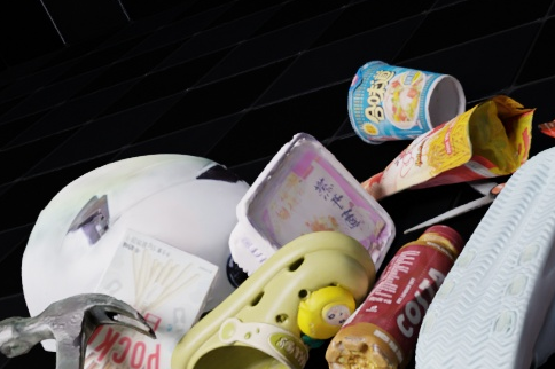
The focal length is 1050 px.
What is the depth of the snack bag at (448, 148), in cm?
105.5
